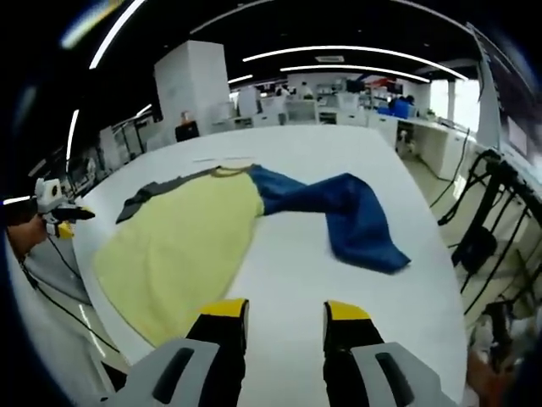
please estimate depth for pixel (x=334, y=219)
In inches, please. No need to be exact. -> 10 inches
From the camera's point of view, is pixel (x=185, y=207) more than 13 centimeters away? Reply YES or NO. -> YES
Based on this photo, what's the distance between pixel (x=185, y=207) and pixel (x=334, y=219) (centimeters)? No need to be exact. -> 27 centimeters
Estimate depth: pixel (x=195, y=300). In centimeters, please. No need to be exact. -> 16 centimeters
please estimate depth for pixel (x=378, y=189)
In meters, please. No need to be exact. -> 0.30 meters
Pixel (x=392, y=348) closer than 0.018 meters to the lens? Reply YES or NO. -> NO
